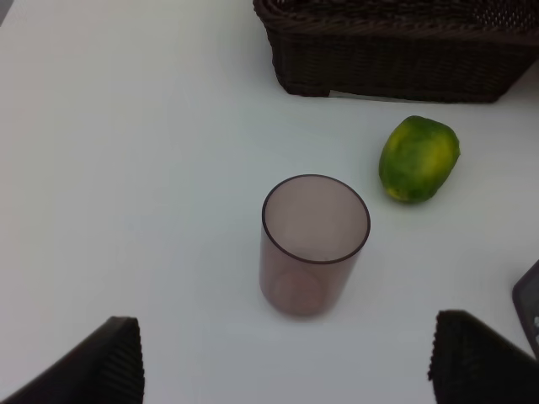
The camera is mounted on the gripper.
1. Do we move right or left to line up with the translucent mauve plastic cup?
right
2. Tell me whether the green round fruit sits left of the fingers. Write 1 for yes and 0 for no.
0
3. if the hand moves 60cm straight ahead, does it still fall short of the green round fruit
Write 1 for yes and 0 for no.
0
